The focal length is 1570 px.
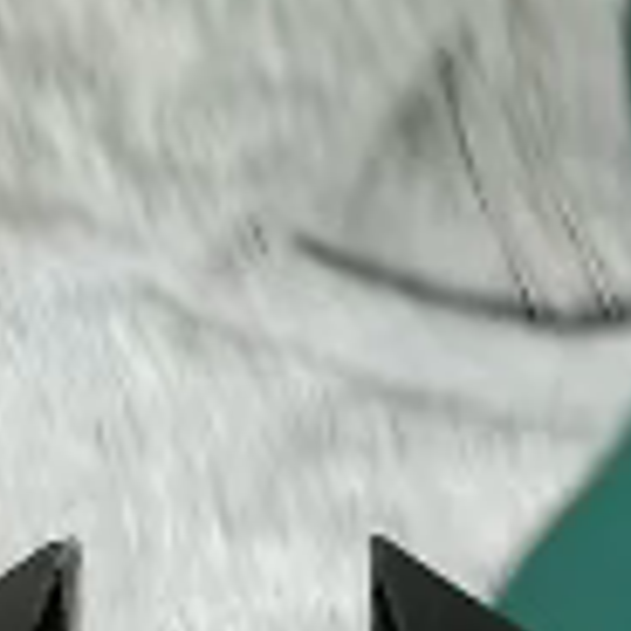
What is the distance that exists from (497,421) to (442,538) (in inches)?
0.93

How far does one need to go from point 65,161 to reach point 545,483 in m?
0.091

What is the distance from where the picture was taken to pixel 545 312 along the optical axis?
0.745 ft

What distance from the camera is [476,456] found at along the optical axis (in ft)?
0.788

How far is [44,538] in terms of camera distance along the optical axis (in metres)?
0.241

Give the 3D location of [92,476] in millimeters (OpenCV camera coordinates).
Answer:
(-34, 24, 235)

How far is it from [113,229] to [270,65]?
0.103 feet

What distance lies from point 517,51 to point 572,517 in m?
0.081

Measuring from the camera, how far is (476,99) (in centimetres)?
20.7

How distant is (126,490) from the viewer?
0.777 ft

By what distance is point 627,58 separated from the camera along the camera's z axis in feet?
0.678

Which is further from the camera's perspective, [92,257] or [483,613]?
[92,257]

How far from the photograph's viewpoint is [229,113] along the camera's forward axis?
0.204 meters

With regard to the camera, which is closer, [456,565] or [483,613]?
[483,613]

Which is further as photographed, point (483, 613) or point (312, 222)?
point (312, 222)

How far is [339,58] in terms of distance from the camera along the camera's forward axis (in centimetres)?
20.2

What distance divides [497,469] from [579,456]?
0.041ft

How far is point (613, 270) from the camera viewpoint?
0.737ft

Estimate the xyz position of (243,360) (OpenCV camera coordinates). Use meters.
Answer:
(-0.010, 0.006, 0.226)

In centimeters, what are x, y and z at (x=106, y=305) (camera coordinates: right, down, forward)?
(-2.9, -0.1, 21.8)

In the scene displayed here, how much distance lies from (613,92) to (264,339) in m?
0.058
